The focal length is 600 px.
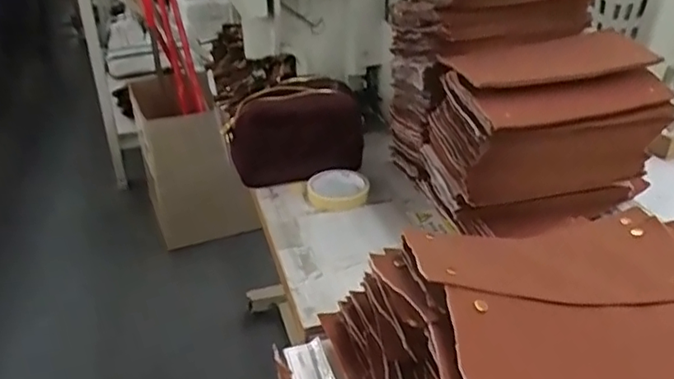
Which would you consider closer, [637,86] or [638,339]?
[638,339]

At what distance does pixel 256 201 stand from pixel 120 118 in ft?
3.829

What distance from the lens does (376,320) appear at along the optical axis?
0.526 metres

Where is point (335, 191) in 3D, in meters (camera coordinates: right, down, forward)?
(-0.002, 0.003, 0.838)

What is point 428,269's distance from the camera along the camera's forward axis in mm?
476

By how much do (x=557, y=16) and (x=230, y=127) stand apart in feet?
1.511

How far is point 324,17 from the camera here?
96.8 cm

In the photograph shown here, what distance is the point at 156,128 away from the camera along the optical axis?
156.3 cm

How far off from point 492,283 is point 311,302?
0.816 ft

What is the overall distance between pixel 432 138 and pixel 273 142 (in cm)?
24.2

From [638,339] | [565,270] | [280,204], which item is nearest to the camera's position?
[638,339]

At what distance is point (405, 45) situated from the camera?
2.628 ft

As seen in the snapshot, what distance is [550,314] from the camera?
47.1 centimetres

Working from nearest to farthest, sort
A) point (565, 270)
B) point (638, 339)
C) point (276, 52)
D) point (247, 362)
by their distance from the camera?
point (638, 339) < point (565, 270) < point (276, 52) < point (247, 362)

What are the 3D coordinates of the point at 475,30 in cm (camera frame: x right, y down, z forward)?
(17.6, -20.3, 76.7)

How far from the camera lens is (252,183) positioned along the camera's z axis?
887mm

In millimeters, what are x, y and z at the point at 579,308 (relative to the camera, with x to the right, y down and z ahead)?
(195, 96, 483)

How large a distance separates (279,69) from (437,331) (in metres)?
0.692

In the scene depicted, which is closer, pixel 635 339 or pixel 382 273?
pixel 635 339

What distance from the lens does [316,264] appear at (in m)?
0.719

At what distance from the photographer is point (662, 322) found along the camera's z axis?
0.470 metres

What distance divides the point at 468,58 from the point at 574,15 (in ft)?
0.641
